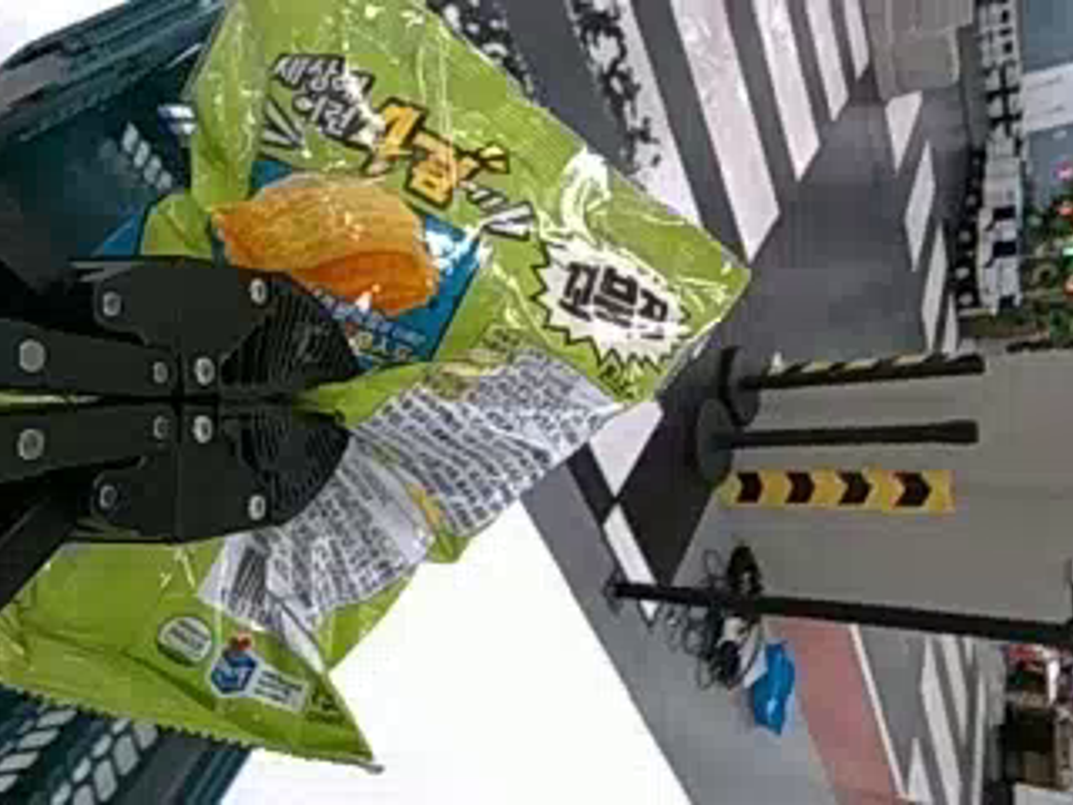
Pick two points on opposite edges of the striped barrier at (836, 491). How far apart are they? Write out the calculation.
Real size ~ 77.3 cm
Opposite edges: (722, 491), (950, 491)
Size in pixels = 950 - 722 = 228 px
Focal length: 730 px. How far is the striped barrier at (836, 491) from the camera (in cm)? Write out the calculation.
Depth = focal length * real size / size in pixels = 730 * 77.3 / 228 = 247.5 cm
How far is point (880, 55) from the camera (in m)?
5.579
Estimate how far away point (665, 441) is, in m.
2.438
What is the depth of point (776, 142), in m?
3.527
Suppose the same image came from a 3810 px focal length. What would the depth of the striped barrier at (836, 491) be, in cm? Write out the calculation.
Depth = focal length * real size / size in pixels = 3810 * 77.3 / 228 = 1291.7 cm
